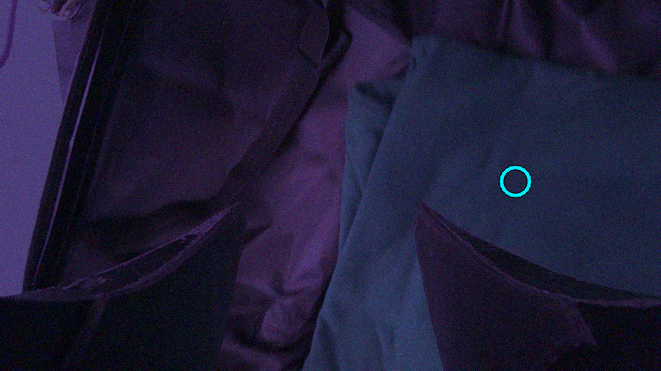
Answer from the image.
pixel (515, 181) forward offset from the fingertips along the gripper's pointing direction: 3.5 cm
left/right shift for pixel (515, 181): 10.0 cm to the right
